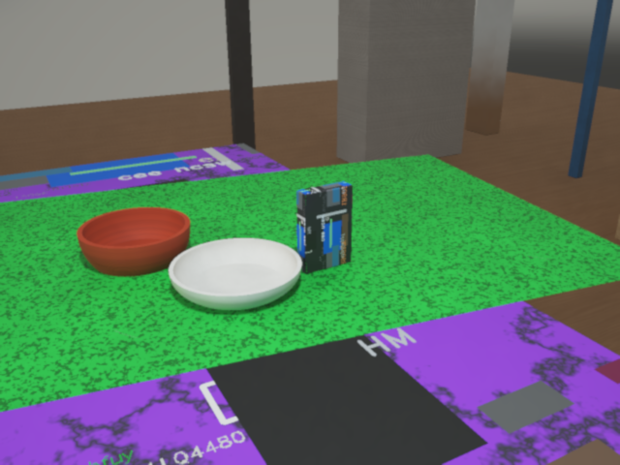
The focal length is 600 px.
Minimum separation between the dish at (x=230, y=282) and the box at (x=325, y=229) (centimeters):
0.5cm
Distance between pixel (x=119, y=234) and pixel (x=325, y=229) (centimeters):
18.9cm
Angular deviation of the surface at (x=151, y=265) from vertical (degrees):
24 degrees
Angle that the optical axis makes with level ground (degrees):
23 degrees
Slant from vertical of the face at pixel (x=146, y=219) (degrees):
11 degrees
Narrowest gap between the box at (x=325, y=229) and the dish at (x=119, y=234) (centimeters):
9.1cm
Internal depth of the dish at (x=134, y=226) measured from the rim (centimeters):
2.6cm
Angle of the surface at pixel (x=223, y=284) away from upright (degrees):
90 degrees
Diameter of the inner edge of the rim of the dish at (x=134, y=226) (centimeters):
8.2cm
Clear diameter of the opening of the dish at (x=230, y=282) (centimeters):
9.2cm
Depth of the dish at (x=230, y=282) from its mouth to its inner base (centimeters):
1.6cm
